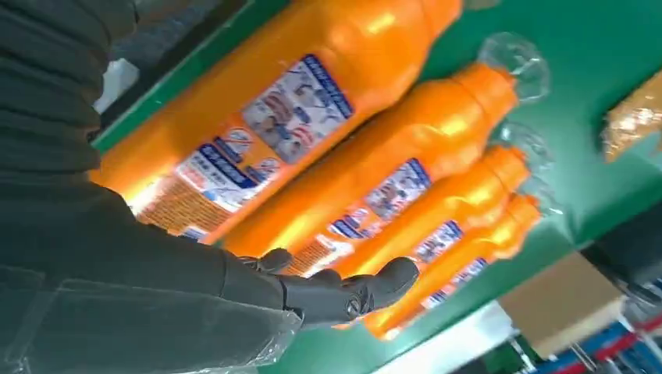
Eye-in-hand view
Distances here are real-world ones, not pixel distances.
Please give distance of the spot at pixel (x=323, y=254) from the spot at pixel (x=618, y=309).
76.8 centimetres.
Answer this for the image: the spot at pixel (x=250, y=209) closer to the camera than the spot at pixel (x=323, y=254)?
Yes.
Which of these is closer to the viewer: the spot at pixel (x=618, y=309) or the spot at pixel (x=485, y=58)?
The spot at pixel (x=485, y=58).
